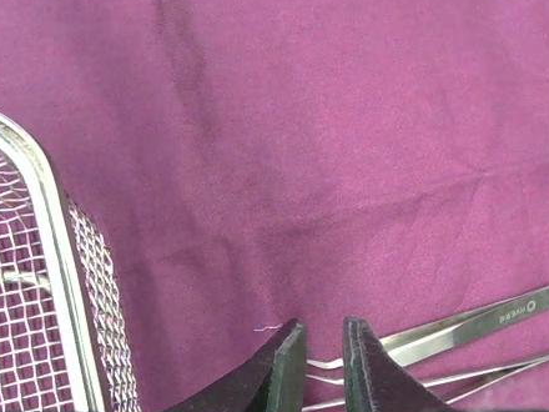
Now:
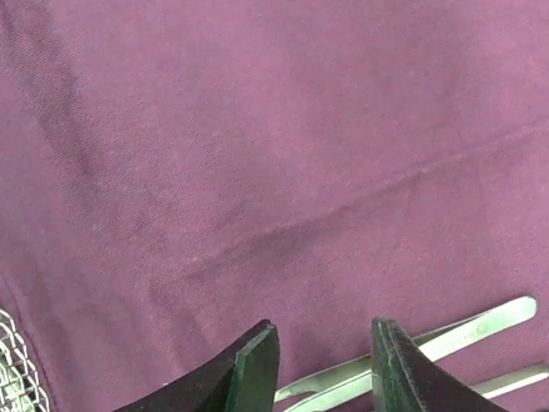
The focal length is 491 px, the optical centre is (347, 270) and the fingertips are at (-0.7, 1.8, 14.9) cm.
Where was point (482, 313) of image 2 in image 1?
[528, 294]
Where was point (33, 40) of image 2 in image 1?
[176, 28]
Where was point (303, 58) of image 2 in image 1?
[391, 83]
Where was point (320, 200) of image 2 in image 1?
[402, 187]
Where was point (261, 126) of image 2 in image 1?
[356, 127]
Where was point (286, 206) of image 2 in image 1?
[374, 189]
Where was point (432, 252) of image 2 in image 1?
[488, 241]
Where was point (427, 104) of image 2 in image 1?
[483, 130]
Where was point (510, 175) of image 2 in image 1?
[544, 189]
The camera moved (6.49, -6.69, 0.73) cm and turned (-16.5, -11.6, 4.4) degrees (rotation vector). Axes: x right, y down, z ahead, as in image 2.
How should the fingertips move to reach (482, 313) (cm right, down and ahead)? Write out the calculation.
Match in image 1: (528, 294)
Lens distortion: small
With the camera's turn undone = (528, 294) rotated by (16.5, 11.6, -4.4) degrees = (657, 124)
Shift in y = 124 - 313 = -189 px
Pixels from centre = 124 - 270 = -146 px
Depth = (focal length * move down - pixels from centre * move ahead) / shift = (491 * (-6.69) - (-146) * 0.73) / (-189) = (-3284.79 - (-106.58)) / (-189) = -3178.21 / (-189) = 16.8 cm
Right of the camera = (x - centre x) * depth / focal length = (482 - 347) * 16.8 / 491 = 4.6 cm
Down from the camera = (y - centre y) * depth / focal length = (313 - 270) * 16.8 / 491 = 1.5 cm
From the fingertips = (right, down, depth) - fingertips = (4.6, 1.5, 16.8) - (-0.7, 1.8, 14.9) = (5.3, -0.3, 1.9) cm
Between the fingers? no
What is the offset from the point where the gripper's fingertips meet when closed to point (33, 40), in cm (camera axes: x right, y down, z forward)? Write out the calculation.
Match in image 1: (176, 28)
Lens distortion: small
With the camera's turn undone = (176, 28) rotated by (16.5, 11.6, -4.4) degrees = (233, -147)
Shift in x = 233 - 33 = 200 px
Pixels from centre = 233 - 347 = -114 px
Depth = (focal length * move right - pixels from centre * move ahead) / shift = (491 * 6.49 - (-114) * 0.73) / 200 = (3186.59 - (-83.22)) / 200 = 3269.81 / 200 = 16.3 cm
Right of the camera ≈ -10.6 cm
Down from the camera ≈ -7.8 cm
From the fingertips = (right, down, depth) - fingertips = (-10.6, -7.8, 16.3) - (-0.7, 1.8, 14.9) = (-9.9, -9.6, 1.4) cm
Between the fingers? no
